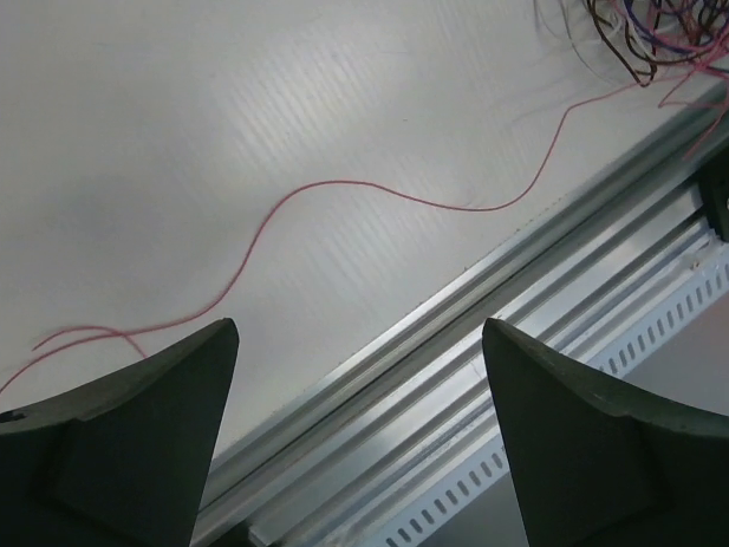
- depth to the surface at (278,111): 9.5 inches
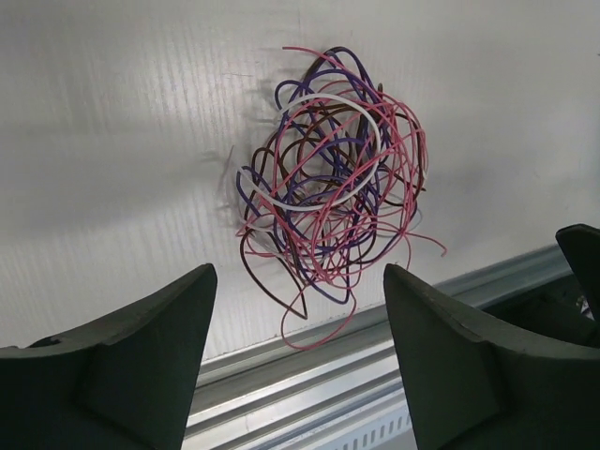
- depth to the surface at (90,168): 6.9 inches
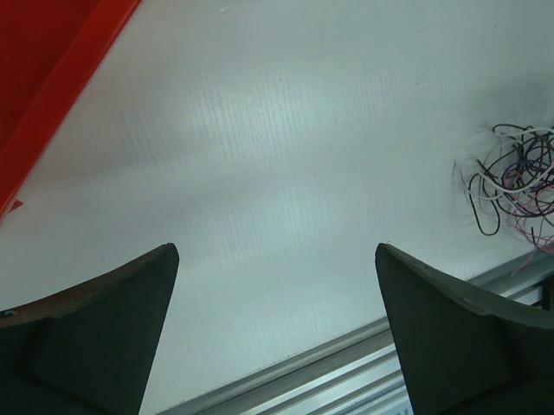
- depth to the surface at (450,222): 14.0 inches
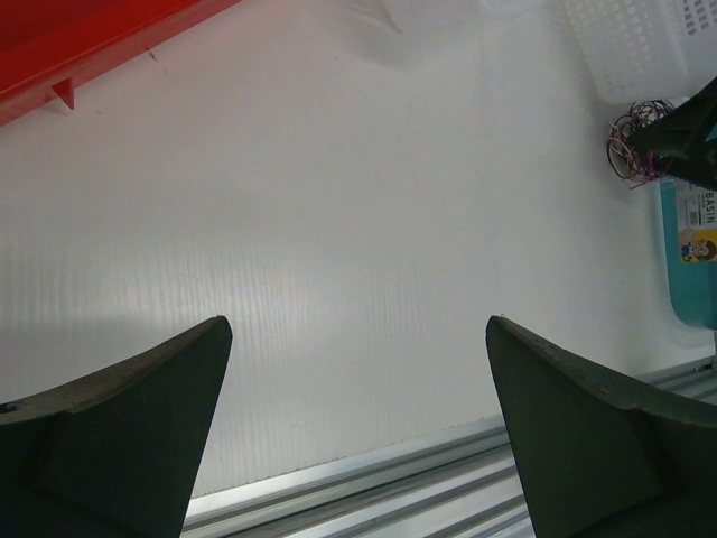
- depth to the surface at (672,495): 2.4 inches
